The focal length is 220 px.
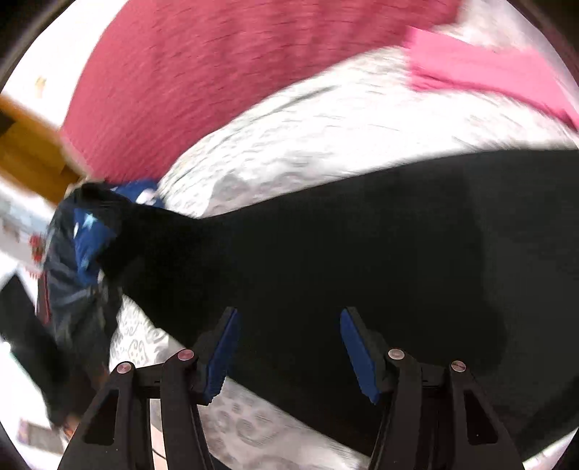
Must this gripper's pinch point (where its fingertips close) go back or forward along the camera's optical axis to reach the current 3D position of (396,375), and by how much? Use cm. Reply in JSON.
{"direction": "back", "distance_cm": 6.4}

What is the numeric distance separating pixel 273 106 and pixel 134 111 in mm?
341

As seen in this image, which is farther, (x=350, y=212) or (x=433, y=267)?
(x=350, y=212)

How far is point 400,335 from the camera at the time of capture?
0.126m

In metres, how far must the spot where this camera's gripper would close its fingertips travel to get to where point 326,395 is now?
0.067

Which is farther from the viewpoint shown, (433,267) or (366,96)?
(366,96)

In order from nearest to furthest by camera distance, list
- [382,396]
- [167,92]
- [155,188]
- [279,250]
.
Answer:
[382,396] → [279,250] → [167,92] → [155,188]

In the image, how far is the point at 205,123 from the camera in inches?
16.55

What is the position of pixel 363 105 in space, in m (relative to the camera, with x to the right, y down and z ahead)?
(0.099, -0.205, 0.248)

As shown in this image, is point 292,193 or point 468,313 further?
point 292,193

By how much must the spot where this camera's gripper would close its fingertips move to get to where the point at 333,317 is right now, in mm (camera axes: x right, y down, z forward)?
(29, 10, 28)

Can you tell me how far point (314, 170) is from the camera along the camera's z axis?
0.247 m

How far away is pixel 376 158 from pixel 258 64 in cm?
31.9

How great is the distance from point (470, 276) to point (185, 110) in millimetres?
558

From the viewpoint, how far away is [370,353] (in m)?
0.078

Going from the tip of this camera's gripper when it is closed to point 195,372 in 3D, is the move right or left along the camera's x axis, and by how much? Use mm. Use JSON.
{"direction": "left", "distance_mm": 37}

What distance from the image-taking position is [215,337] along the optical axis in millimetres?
91

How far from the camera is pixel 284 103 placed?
13.36 inches

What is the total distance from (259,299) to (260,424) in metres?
0.116

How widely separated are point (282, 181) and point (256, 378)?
0.734ft

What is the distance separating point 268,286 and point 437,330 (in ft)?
0.464

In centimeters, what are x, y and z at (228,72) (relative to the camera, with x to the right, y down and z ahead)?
(-12.6, -36.0, 32.0)

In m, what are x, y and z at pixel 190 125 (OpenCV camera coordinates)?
(-0.234, -0.298, 0.419)

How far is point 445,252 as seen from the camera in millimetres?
129

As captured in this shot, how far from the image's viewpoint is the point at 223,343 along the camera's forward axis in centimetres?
9.0

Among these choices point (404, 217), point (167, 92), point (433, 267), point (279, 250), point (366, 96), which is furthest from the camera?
point (167, 92)

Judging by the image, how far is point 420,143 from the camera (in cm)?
18.1
